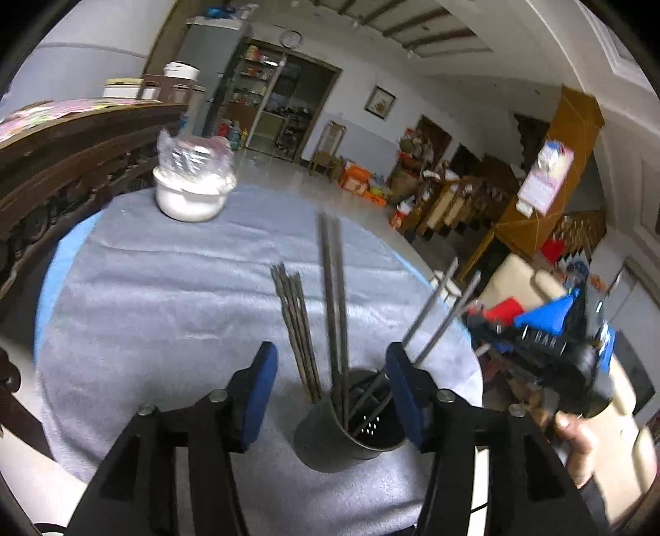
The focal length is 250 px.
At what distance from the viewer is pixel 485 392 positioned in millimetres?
1376

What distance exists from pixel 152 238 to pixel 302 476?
1.401 feet

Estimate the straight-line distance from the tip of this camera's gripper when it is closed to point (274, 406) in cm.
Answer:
17.0

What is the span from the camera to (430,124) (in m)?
4.31

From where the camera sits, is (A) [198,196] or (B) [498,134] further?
(B) [498,134]

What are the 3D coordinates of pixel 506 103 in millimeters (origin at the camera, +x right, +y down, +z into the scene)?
(3214, -3274, 2836)

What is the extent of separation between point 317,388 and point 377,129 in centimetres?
514.6

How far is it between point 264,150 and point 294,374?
16.420 feet

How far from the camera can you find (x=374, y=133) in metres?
4.29

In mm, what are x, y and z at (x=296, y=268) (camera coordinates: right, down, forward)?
(-63, -29, 486)

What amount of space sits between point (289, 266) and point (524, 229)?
7.563 ft

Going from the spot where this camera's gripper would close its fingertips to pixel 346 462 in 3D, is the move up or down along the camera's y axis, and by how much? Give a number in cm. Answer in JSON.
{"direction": "down", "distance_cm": 12.5}

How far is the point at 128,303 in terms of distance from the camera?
9.92 inches

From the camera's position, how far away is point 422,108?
4037 millimetres

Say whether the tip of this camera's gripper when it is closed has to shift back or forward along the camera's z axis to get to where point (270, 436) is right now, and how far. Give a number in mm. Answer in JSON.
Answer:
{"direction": "forward", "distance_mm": 92}

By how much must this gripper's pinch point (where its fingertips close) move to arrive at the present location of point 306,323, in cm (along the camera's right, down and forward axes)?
(-3.3, 2.4, 24.6)

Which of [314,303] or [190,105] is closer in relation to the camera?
[314,303]

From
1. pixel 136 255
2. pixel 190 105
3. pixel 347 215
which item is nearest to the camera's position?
pixel 136 255

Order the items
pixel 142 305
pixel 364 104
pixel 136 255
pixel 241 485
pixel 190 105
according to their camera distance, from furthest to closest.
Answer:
pixel 364 104 > pixel 190 105 > pixel 136 255 > pixel 142 305 > pixel 241 485

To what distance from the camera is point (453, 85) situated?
3.49 meters

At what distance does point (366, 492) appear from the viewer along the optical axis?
0.20 metres

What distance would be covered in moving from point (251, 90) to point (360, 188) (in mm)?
2754

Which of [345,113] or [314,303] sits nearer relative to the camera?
[314,303]

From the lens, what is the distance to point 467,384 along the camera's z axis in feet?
1.34

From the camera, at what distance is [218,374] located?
253mm

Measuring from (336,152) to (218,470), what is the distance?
5045 mm

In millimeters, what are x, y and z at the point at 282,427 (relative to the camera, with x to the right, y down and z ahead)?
(-50, 154, 237)
